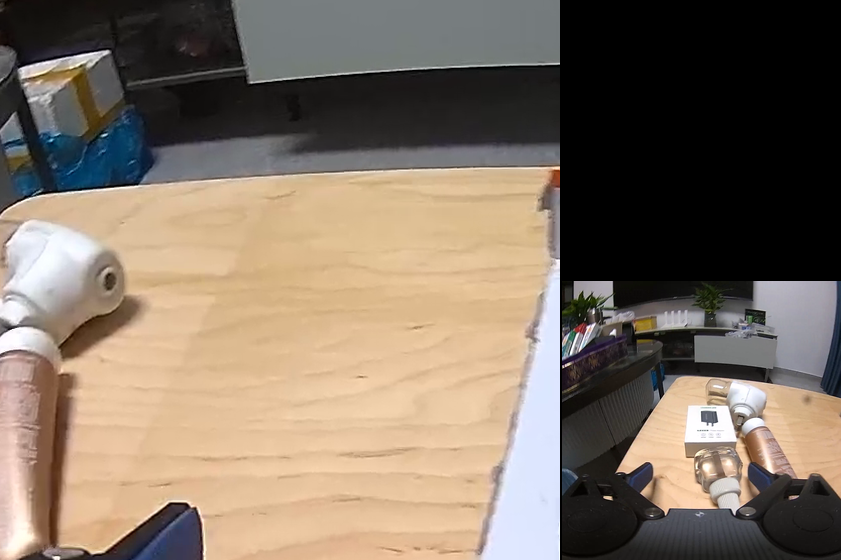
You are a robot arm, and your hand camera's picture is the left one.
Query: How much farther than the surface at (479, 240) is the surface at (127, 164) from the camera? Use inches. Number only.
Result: 42.5
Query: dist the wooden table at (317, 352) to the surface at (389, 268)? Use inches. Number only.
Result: 2.7
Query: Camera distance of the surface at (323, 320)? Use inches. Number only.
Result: 13.7
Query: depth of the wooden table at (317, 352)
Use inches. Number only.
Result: 13.0
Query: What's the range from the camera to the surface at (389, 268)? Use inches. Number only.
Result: 14.7
